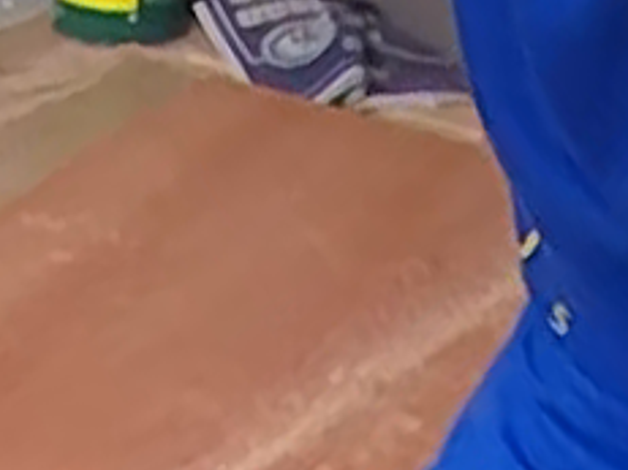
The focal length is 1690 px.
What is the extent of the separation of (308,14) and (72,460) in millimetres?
867

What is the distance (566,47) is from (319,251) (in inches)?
42.25

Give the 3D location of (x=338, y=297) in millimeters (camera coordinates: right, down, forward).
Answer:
(19, 49, 1336)

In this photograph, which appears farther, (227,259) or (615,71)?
(227,259)

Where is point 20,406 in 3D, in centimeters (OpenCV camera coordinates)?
(-20.3, 11.9, 116.1)

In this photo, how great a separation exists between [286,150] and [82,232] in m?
0.26

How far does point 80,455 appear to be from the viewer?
1118 mm

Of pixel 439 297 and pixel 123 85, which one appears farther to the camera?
pixel 123 85

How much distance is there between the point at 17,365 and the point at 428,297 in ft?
1.11

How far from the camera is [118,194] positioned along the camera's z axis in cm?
146.8

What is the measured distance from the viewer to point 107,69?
1.80 m

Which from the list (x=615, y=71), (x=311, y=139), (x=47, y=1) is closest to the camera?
(x=615, y=71)

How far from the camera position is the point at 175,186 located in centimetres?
148.6

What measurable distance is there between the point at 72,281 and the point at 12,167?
0.31m

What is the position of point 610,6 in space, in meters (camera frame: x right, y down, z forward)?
(0.053, -0.041, 0.308)

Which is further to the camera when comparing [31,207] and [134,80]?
[134,80]

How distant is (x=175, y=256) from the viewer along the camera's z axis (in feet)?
4.54

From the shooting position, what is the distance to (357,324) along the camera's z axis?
4.286 feet

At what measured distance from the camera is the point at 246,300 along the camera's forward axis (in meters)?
1.32

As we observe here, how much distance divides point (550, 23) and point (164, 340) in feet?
3.12

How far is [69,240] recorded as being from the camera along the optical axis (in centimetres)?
137.6

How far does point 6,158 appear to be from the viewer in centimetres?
159.6

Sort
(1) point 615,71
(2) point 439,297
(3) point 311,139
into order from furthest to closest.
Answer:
(3) point 311,139 > (2) point 439,297 > (1) point 615,71
